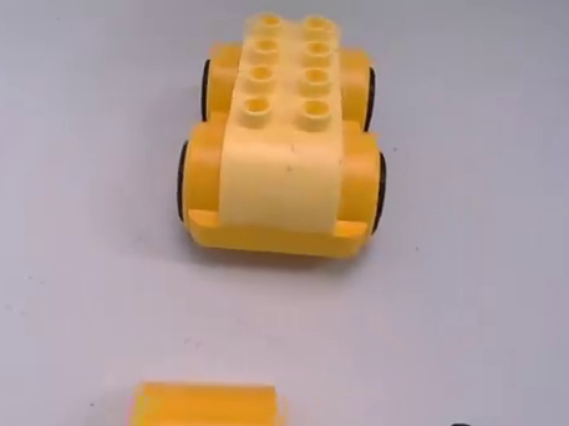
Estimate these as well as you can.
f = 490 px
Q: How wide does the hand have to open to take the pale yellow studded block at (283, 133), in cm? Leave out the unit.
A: 3.1
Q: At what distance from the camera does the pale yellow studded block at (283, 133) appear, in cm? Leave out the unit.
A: 12.9
